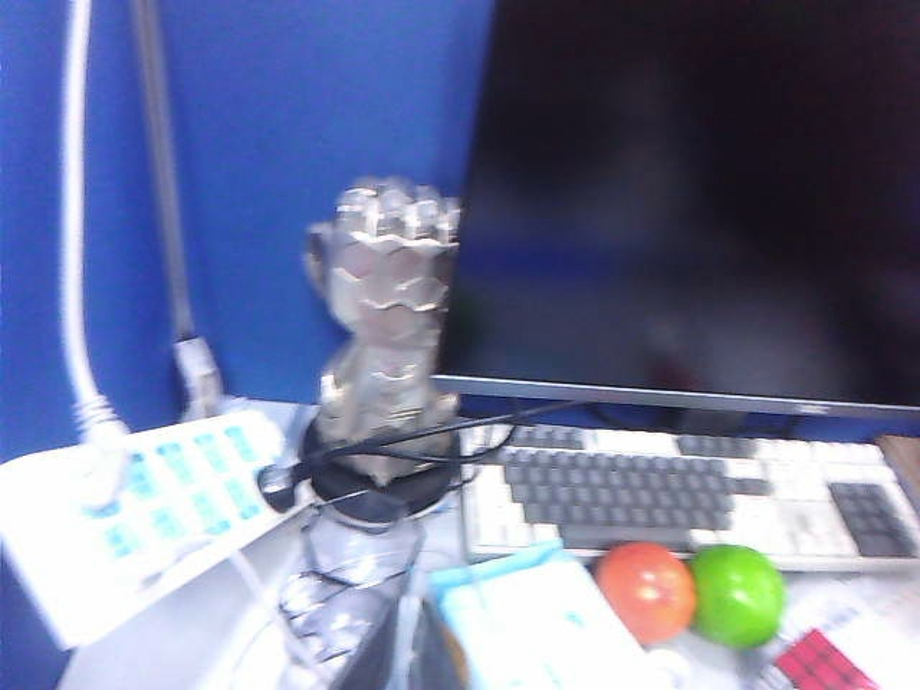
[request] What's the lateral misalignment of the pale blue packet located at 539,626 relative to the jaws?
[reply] 6 centimeters right
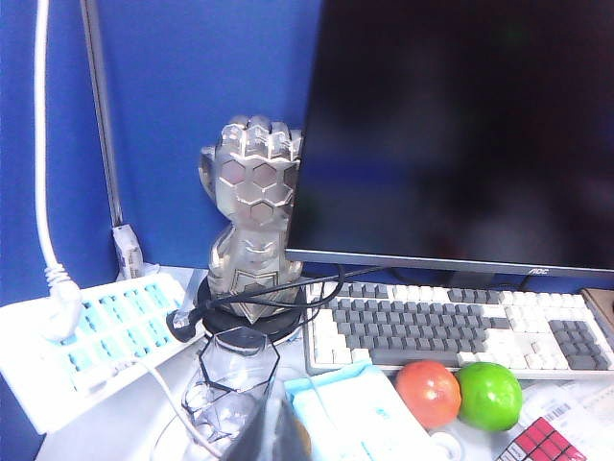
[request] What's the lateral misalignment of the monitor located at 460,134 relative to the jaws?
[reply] 14 centimeters right
